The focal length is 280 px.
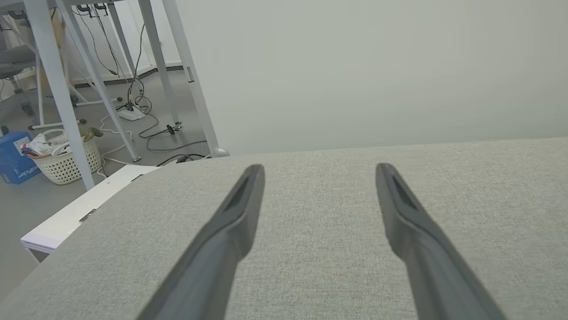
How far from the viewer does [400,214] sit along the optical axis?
0.078 metres

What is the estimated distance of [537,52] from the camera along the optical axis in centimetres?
47.9

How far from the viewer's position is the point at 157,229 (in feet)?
1.097

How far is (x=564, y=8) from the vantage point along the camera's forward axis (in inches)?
17.08

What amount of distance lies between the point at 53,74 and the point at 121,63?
182.8 centimetres

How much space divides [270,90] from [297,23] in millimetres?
157

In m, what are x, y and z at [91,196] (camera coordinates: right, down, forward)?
(-0.527, 0.100, 0.813)

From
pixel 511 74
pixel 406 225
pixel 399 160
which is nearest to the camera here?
pixel 406 225

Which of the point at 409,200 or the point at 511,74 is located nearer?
the point at 409,200

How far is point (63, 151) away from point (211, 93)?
944mm

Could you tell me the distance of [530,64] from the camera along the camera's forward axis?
1.614 feet

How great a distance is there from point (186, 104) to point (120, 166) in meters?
0.792

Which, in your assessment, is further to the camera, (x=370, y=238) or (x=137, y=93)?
(x=137, y=93)

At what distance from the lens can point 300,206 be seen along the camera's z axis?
12.42 inches

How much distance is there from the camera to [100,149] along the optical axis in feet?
5.063

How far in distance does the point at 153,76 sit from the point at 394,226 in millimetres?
3120

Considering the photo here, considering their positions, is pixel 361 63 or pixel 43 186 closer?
pixel 361 63

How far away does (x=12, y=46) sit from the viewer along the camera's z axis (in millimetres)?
2076

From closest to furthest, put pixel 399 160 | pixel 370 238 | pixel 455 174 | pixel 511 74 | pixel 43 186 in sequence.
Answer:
pixel 370 238 < pixel 455 174 < pixel 399 160 < pixel 511 74 < pixel 43 186

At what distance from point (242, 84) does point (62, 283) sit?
484 mm

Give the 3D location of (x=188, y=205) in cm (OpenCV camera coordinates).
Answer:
(-11.7, 5.6, 36.4)

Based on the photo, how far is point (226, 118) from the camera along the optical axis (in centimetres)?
71.5

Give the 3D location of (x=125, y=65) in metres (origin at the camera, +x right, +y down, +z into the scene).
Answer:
(-1.366, -0.825, 2.532)
